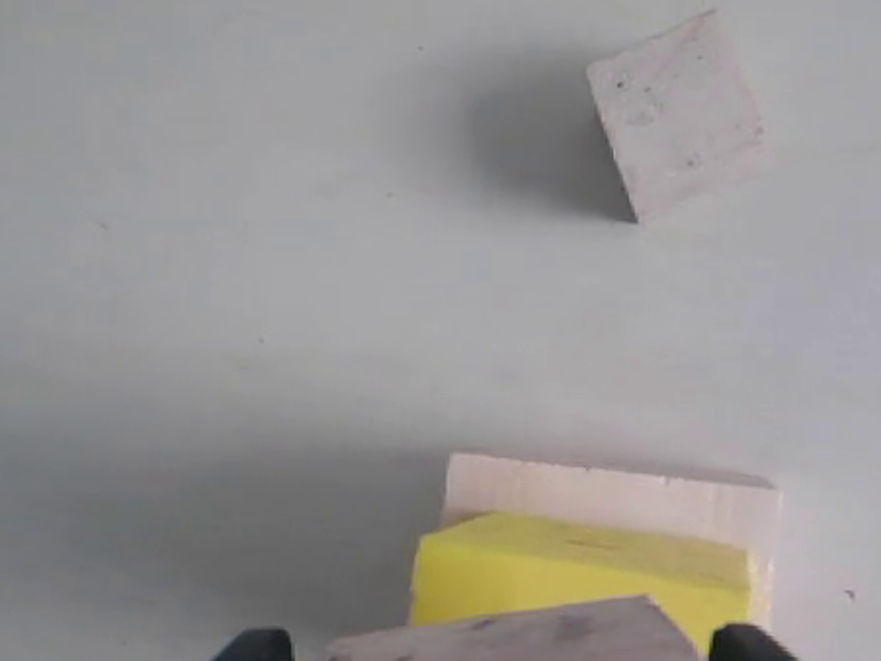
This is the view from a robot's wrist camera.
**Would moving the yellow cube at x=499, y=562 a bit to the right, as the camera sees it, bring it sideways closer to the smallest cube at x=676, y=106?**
yes

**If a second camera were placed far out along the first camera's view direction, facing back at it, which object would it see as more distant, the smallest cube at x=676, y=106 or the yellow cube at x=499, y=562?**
the yellow cube

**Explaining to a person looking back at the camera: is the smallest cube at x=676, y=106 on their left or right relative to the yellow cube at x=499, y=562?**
left

